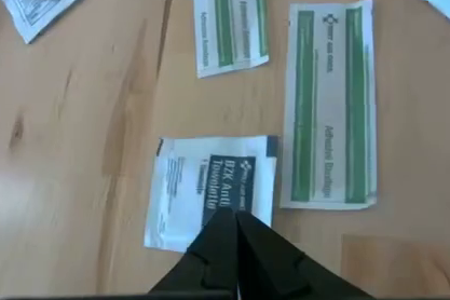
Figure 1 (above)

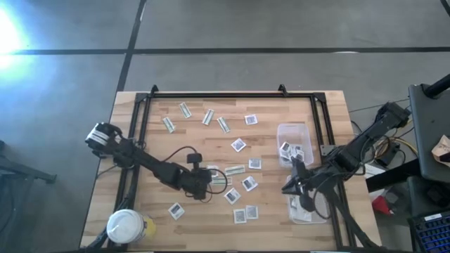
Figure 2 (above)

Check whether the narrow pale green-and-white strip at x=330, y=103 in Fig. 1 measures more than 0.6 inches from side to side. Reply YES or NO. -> YES
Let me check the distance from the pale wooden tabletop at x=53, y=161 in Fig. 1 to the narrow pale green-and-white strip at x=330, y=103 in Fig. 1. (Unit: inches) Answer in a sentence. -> The distance is about 5.4 inches.
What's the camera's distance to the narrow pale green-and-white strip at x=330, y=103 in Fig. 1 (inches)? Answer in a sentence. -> The camera is 5.5 inches from the narrow pale green-and-white strip at x=330, y=103 in Fig. 1.
